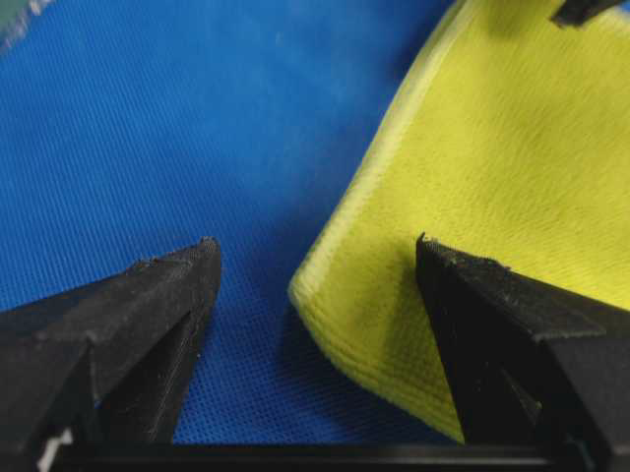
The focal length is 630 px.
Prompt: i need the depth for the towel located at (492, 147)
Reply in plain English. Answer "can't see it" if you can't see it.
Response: The towel located at (492, 147) appears at a camera distance of 18.2 cm.

